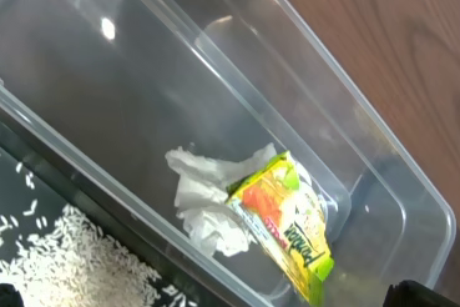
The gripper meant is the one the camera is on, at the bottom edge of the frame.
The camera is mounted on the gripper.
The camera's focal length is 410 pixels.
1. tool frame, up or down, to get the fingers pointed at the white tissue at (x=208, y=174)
down
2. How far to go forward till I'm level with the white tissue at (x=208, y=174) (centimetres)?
17.4cm
